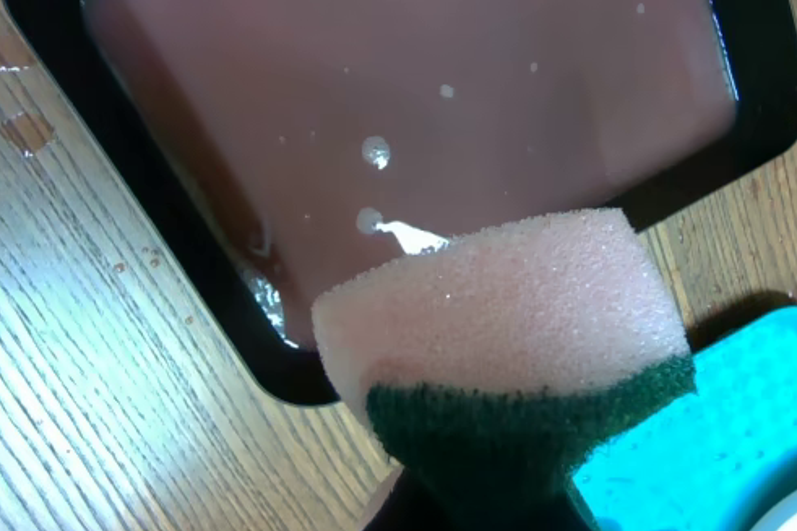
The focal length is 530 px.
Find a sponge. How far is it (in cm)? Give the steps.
Position in the image: (502, 345)
Opposite edges: (377, 432), (655, 268)
Size in the image = sqrt((655 - 377)**2 + (432 - 268)**2) = 323 px
True size ~ 4.7 cm
Depth = focal length * true size / size in the image = 530 * 4.7 / 323 = 7.7 cm
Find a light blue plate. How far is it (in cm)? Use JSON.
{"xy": [679, 484], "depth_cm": 31.3}
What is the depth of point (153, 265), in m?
0.217
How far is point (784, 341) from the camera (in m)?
0.311
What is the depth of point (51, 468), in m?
0.222
